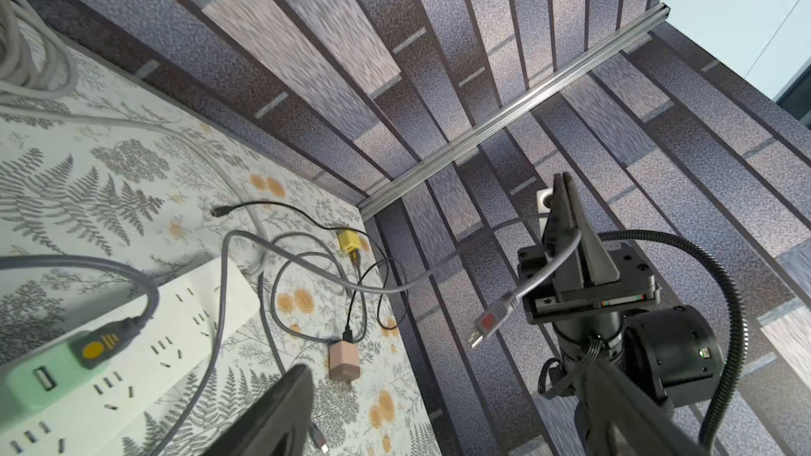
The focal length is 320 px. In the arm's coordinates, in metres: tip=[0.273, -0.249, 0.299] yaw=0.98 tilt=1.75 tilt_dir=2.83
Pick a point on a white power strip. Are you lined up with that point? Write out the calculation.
White power strip: pixel (98, 413)
Where the gripper would land if it went straight down: below the picture
Error right in the picture ≈ -0.044 m
Error up in the picture ≈ 0.105 m
Picture right, in the arm's axes = (cos(yaw), sin(yaw)) = (cos(0.98), sin(0.98)) = (0.557, 0.830)
Picture up, in the arm's axes = (-sin(yaw), cos(yaw)) = (-0.830, 0.557)
Move = error right × picture right + error up × picture up = -0.044 × (0.557, 0.830) + 0.105 × (-0.830, 0.557) = (-0.112, 0.022) m
Goal = tip + move = (0.273, -0.249) + (-0.112, 0.022) = (0.161, -0.227) m
Distance to move = √((-0.112)² + 0.022²) = 0.114 m
Lined up (within 0.02 m)? 0.114 ≥ 0.02, so no
